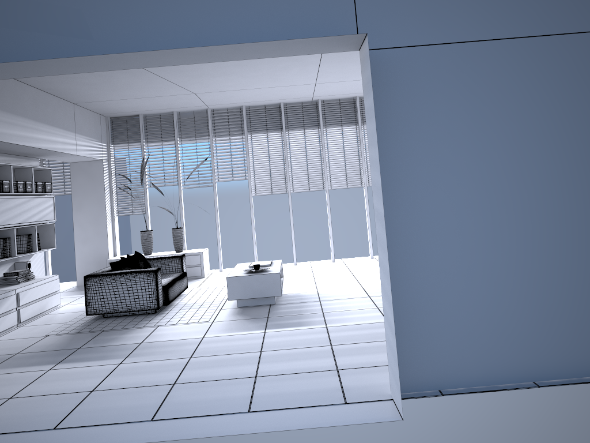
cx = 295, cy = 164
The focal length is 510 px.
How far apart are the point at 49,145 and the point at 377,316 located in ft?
16.8

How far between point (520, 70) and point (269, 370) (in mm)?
2803

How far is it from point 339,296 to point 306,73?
3.19 m

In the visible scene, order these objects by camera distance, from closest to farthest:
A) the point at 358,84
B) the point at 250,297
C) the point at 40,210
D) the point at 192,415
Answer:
1. the point at 192,415
2. the point at 250,297
3. the point at 40,210
4. the point at 358,84

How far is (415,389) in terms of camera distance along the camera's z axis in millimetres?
3228

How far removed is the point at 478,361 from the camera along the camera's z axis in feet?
10.6

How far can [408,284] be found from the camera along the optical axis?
327cm

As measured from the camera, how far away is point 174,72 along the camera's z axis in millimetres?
6780

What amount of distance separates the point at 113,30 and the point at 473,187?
2575 mm

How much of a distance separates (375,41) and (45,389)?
11.6 feet

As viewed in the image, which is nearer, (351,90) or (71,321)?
(71,321)

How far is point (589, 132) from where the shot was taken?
333cm

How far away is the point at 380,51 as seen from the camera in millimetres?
3353

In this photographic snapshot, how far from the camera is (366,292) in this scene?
21.2 ft

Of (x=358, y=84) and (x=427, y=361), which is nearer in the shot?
(x=427, y=361)

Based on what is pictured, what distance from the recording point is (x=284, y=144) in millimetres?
9529

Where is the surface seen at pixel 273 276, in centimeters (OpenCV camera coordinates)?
(-25, 134, 612)

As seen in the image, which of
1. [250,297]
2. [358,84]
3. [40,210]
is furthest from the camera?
[358,84]

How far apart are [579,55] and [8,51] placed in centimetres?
377

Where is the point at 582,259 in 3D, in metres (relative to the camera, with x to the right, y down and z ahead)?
(1.85, 0.61, 3.28)

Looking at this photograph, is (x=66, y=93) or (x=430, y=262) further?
(x=66, y=93)

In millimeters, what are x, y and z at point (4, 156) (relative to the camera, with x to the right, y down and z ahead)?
(-4080, -125, 7143)

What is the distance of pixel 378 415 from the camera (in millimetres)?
2950
